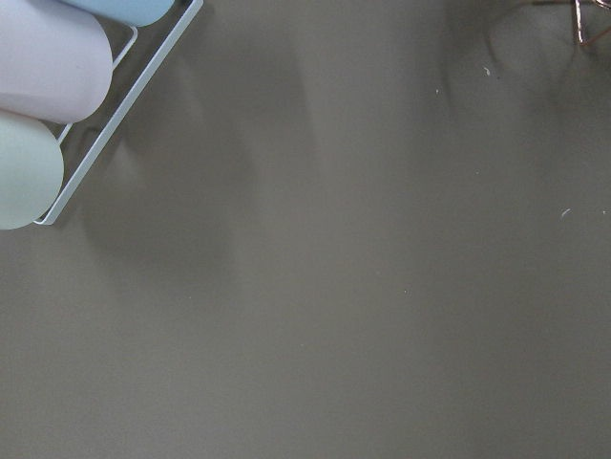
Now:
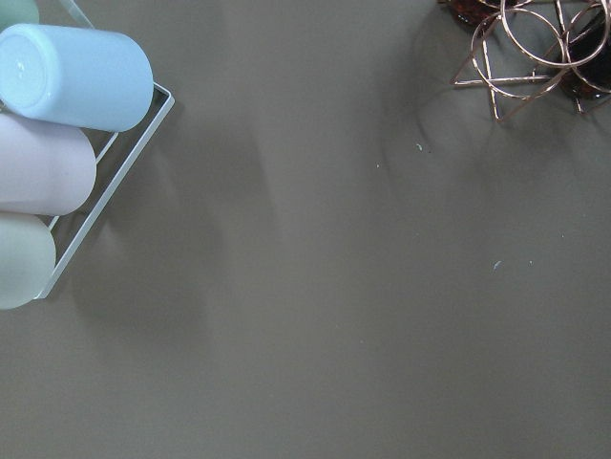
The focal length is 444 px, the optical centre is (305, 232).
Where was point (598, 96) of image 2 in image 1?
out of view
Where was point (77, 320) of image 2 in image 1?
[89, 251]
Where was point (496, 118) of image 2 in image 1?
[580, 40]
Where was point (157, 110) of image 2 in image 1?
[181, 12]
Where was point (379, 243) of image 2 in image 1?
[433, 181]
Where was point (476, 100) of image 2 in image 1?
[558, 19]
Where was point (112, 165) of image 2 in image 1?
[129, 75]
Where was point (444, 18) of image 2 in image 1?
out of view
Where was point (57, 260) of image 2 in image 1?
[66, 181]
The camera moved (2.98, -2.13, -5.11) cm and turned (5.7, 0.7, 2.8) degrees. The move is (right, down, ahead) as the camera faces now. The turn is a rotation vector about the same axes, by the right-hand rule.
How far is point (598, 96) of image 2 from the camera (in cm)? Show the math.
In image 1: out of view, so can't triangulate
Depth by eye ≈ 43.5 cm
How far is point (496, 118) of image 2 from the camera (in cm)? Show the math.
In image 1: (580, 40)
Lens distortion: small
Corrected for the turn = (580, 40) rotated by (-5.7, -0.7, -2.8) degrees = (554, 79)
Disparity in x = 554 - 496 = 58 px
Pixels from centre = 554 - 305 = 249 px
Depth = (focal length * move right - pixels from centre * move ahead) / disparity = (444 * 2.98 - 249 * (-5.11)) / 58 = (1323.12 - (-1272.39)) / 58 = 2595.51 / 58 = 44.8 cm
